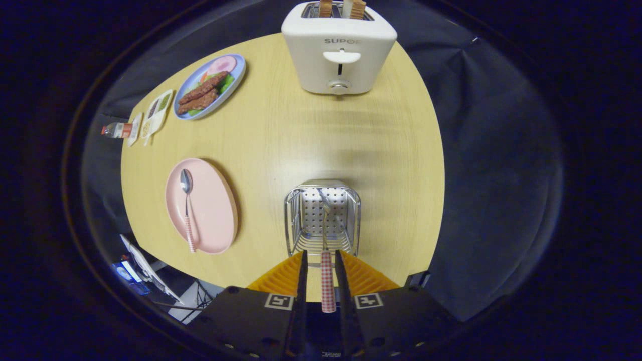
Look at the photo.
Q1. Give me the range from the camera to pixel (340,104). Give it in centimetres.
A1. Approximately 24.3 centimetres.

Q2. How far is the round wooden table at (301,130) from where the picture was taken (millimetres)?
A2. Approximately 248 millimetres.

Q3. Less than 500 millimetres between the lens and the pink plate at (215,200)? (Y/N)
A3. Y.

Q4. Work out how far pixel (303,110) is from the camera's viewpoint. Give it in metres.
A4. Approximately 0.244 metres.

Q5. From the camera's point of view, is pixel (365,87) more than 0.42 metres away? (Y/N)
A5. N.

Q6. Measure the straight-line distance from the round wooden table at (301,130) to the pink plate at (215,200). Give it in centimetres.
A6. Approximately 21.1 centimetres.

